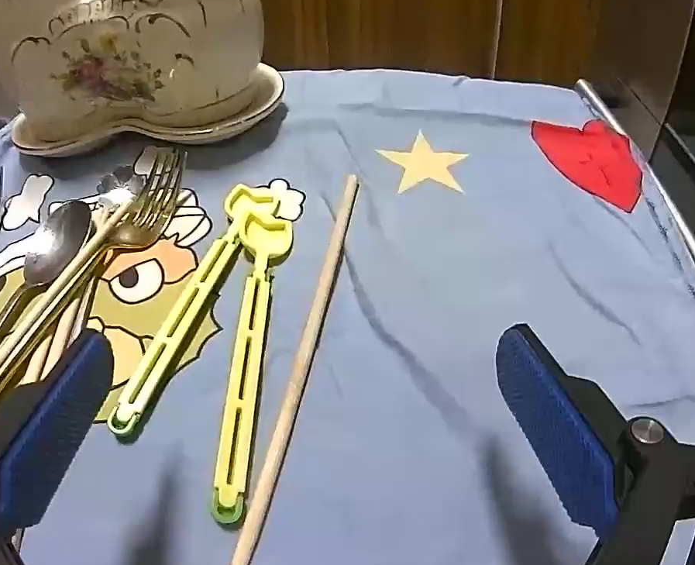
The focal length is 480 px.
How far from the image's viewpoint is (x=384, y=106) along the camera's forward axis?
0.917 feet

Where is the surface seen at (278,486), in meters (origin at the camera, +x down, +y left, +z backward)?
(0.066, 0.020, -0.143)

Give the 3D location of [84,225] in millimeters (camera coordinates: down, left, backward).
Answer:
(-25, 128, -207)

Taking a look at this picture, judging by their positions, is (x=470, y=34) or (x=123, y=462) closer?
(x=123, y=462)

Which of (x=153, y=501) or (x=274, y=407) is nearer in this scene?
(x=153, y=501)

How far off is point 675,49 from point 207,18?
0.464 metres

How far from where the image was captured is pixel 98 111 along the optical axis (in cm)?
23.9

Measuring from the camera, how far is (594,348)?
0.171 m

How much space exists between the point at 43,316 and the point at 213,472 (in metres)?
0.103

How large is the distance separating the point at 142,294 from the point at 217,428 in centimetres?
7.4

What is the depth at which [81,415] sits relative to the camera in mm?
93

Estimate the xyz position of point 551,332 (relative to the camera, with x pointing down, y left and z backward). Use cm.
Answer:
(2.2, -8.1, -17.8)

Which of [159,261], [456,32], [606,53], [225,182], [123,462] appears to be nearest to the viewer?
[123,462]

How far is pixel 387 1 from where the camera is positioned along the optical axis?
36.73 inches

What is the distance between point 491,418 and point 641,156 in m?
0.207

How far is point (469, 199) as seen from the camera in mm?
231

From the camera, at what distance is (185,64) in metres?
0.209

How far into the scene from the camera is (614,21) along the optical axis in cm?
47.7

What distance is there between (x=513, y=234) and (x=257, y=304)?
120mm

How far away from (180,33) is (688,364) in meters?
0.275

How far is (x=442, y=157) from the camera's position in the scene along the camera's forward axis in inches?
10.02

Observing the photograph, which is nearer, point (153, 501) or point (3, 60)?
point (153, 501)

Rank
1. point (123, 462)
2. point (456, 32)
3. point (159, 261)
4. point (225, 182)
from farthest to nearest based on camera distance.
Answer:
point (456, 32), point (225, 182), point (159, 261), point (123, 462)
